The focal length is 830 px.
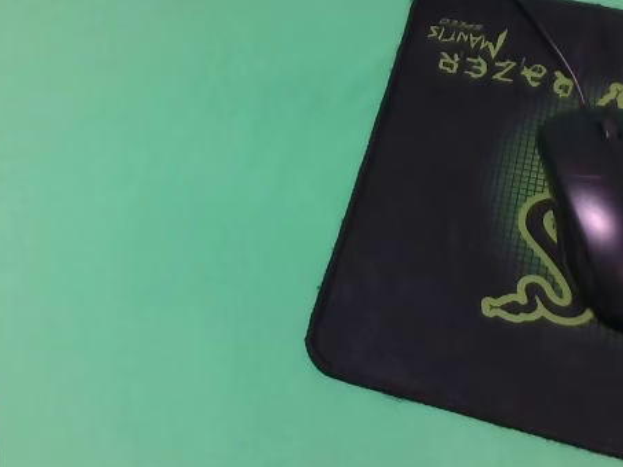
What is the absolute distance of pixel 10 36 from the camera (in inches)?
18.47

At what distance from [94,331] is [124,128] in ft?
0.376

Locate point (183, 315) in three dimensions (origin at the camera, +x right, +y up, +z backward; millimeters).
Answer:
(-58, -37, -382)

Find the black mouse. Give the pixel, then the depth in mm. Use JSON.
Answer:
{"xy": [619, 219], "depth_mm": 361}

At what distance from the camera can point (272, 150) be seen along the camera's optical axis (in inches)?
16.80

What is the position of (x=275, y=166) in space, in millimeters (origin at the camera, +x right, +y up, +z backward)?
(-18, 34, -421)

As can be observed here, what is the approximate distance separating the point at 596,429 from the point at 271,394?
13.5cm

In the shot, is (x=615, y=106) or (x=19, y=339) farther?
(x=615, y=106)

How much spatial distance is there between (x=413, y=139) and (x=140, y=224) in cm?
14.4

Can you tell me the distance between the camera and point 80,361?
372 mm

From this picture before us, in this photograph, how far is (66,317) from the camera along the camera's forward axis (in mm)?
382

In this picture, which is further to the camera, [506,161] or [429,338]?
[506,161]

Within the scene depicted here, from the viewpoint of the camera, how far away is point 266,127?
434 mm

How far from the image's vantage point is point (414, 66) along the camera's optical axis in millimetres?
450

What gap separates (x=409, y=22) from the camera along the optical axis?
0.467 meters

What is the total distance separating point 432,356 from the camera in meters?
0.367

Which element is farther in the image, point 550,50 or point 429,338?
point 550,50

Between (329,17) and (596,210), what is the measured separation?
19.3cm
